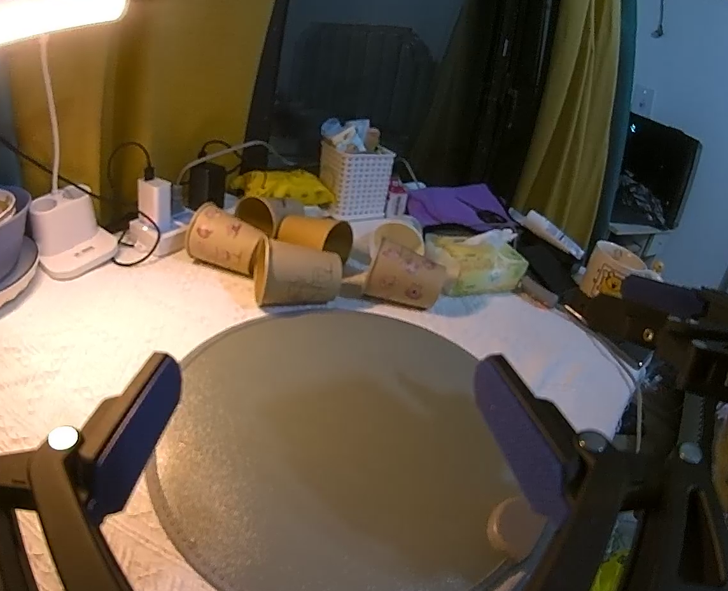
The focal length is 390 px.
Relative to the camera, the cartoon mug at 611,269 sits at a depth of fifty-two centimetres.
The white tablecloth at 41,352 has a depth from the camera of twenty-seven centimetres.
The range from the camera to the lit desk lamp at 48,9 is seventeen centimetres.
